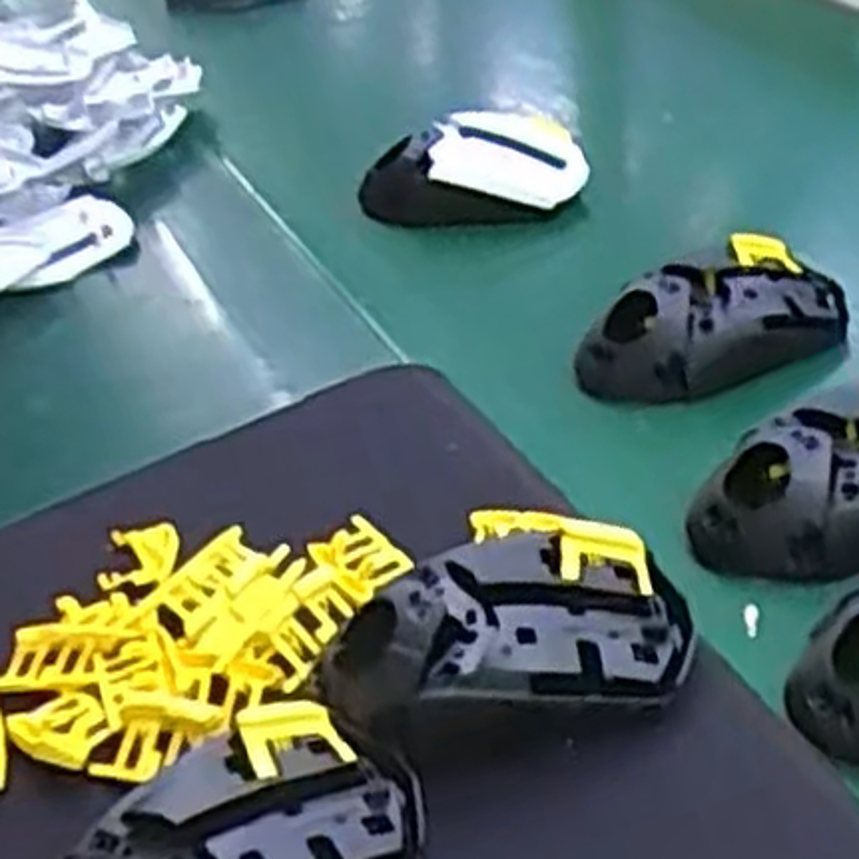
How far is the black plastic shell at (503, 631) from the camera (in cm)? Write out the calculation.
Opposite edges: (319, 659), (694, 628)
True span ≈ 11.4 cm
Span in pixels = √((694 - 319)² + (659 - 628)²) = 376 px
Focal length ≈ 1410 px
Depth = focal length × true span / span in pixels = 1410 × 11.4 / 376 = 42.8 cm
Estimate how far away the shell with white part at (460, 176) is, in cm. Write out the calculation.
Opposite edges: (360, 182), (590, 172)
True span ≈ 12.0 cm
Span in pixels = √((590 - 360)² + (182 - 172)²) = 230 px
Depth = focal length × true span / span in pixels = 1410 × 12.0 / 230 = 73.6 cm
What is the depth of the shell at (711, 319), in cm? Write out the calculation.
Opposite edges: (575, 382), (834, 279)
True span ≈ 11.7 cm
Span in pixels = √((834 - 575)² + (382 - 279)²) = 279 px
Depth = focal length × true span / span in pixels = 1410 × 11.7 / 279 = 59.1 cm
